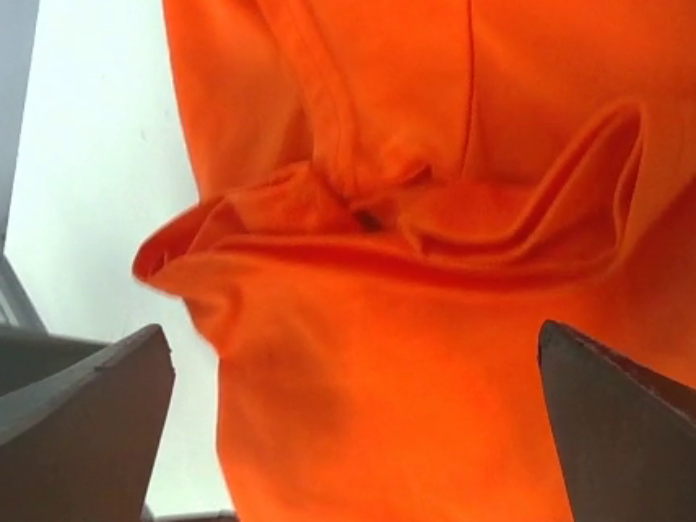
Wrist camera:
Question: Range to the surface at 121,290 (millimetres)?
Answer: 413 millimetres from the camera.

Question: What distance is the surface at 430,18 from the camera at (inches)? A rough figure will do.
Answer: Depth: 9 inches.

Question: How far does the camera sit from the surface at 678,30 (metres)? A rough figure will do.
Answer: The surface at 678,30 sits about 0.17 metres away.

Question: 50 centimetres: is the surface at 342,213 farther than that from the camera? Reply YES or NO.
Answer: NO

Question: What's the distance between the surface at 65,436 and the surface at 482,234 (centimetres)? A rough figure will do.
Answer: Roughly 11 centimetres in a straight line.

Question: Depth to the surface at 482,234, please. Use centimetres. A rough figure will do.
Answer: The camera is 17 centimetres from the surface at 482,234.

